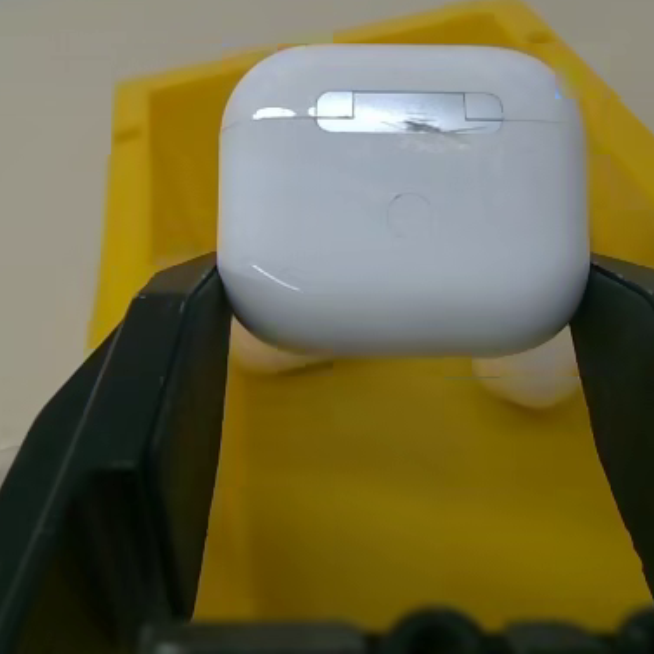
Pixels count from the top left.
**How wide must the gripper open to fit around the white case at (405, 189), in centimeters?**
About 4.9 cm, judging by the image.

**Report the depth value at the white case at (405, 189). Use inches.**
The depth is 3.5 in.

